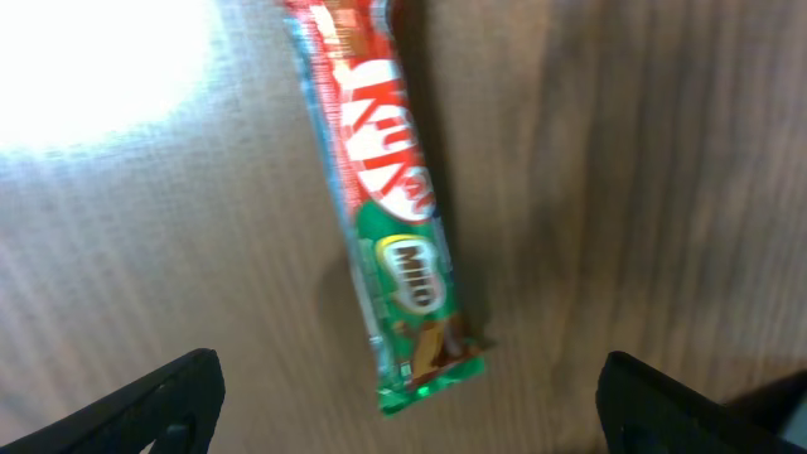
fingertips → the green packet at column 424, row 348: 1.1 inches.
